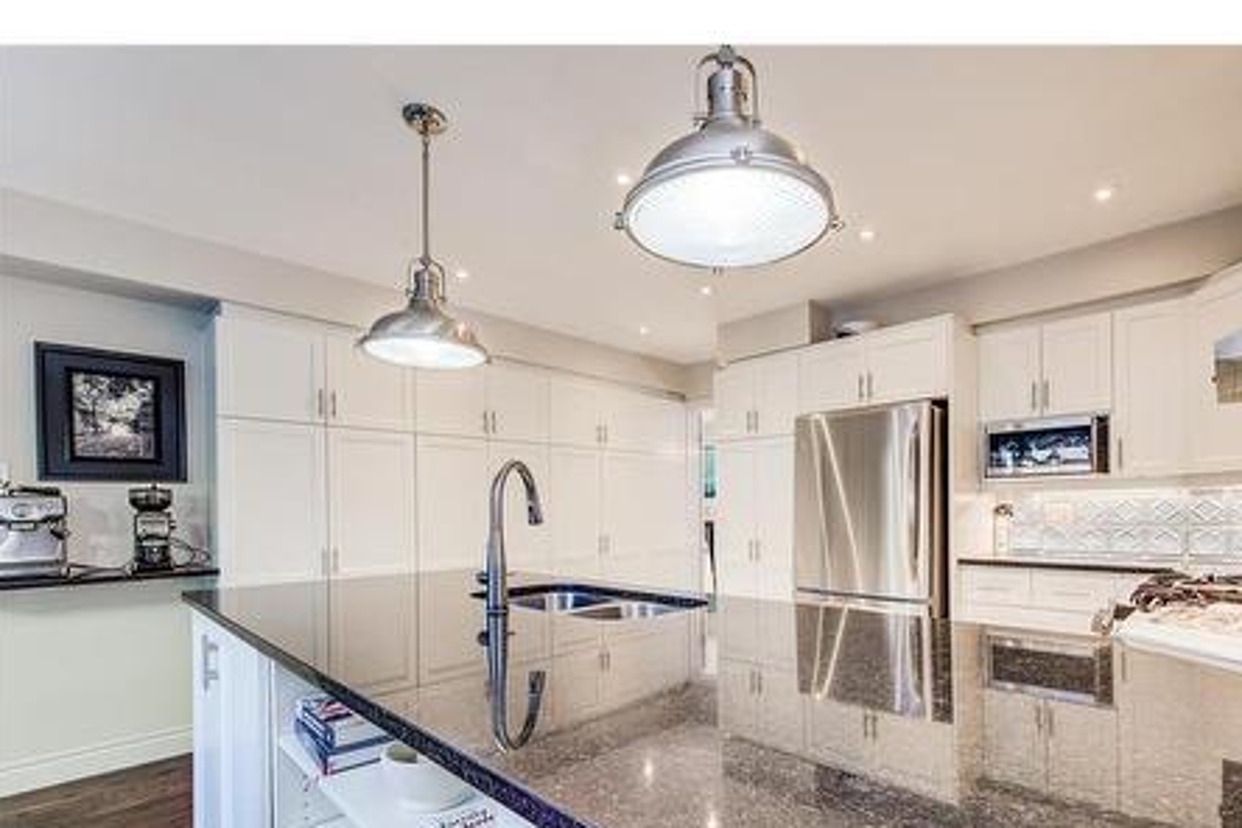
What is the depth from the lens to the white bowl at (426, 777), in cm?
110.4
